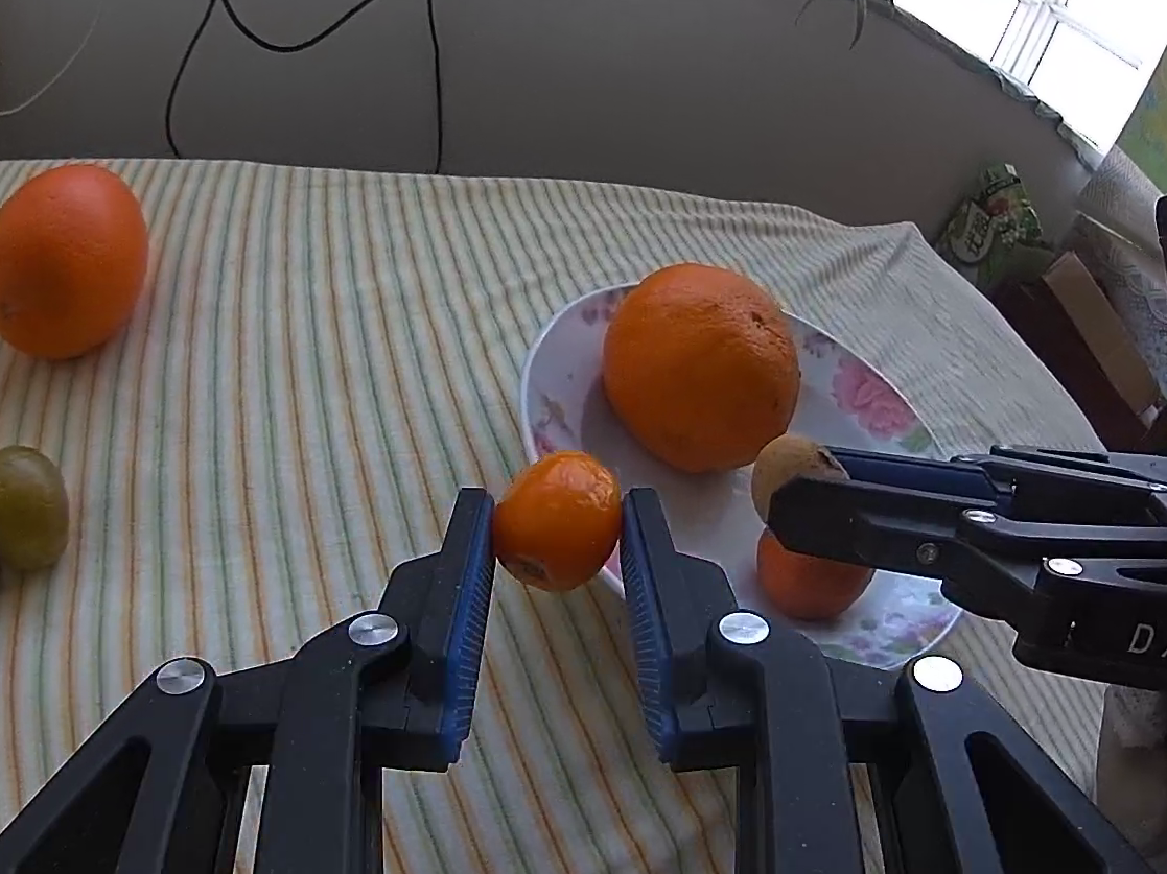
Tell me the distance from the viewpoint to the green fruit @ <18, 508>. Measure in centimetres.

11.9 centimetres

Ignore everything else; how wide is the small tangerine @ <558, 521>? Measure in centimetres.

2.2 centimetres

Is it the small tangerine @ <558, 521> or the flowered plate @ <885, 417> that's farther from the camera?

The flowered plate

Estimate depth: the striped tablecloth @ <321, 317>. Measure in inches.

9.3 inches

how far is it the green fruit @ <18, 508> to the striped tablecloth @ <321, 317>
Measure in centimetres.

13.7 centimetres

